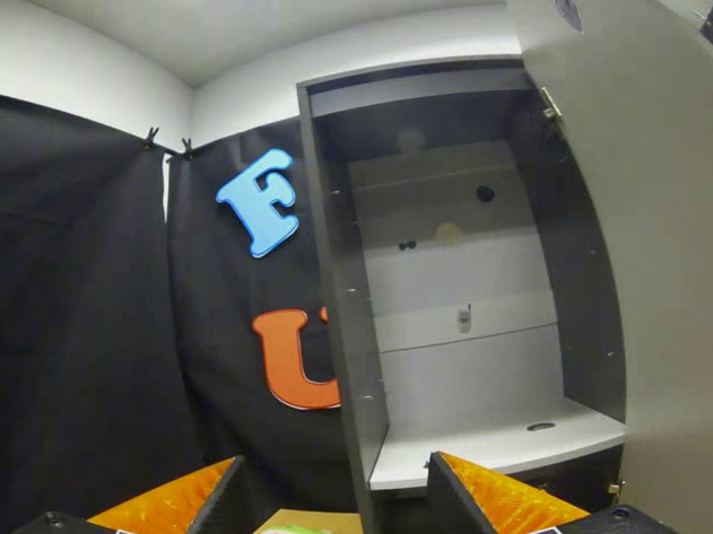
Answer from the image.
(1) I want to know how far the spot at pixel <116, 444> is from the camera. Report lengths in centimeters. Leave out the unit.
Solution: 64.2
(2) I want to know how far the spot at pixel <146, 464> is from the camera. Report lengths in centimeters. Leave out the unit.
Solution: 68.0
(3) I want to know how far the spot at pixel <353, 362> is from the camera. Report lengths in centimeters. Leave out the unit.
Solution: 40.6
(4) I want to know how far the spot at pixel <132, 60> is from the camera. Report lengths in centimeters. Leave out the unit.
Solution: 145.0
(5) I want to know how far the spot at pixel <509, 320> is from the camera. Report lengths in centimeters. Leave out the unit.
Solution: 61.1
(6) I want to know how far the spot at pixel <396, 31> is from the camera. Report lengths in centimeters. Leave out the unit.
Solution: 173.2
